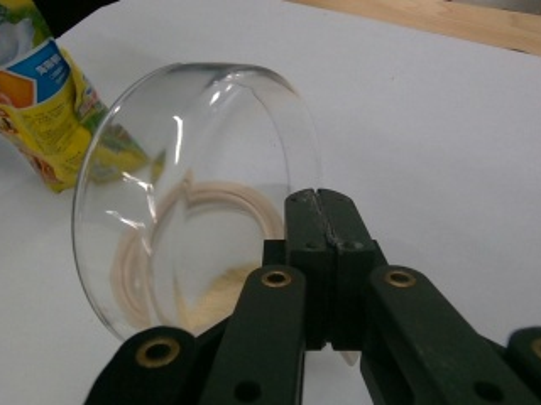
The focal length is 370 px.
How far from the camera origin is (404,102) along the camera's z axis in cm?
30.9

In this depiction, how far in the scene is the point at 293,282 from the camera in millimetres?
72

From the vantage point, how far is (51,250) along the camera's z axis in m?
0.314

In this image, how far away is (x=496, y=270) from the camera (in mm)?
213

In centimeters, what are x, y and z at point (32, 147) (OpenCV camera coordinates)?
(-18.3, -4.2, 29.0)

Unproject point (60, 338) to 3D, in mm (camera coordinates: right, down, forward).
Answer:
(-148, 96, 264)

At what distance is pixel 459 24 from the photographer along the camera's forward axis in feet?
1.248

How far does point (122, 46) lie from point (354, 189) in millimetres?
381

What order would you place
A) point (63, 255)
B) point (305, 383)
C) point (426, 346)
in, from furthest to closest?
point (63, 255), point (305, 383), point (426, 346)

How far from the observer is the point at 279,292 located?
0.228 feet

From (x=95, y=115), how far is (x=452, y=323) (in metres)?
0.311

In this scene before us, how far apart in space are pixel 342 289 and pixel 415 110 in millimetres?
262

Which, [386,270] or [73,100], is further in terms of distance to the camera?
[73,100]

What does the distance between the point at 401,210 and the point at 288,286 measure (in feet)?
0.660

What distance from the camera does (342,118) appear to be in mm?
315

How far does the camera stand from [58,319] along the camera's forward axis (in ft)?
0.898

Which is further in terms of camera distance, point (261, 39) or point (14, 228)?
point (261, 39)

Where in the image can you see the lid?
(181, 159)
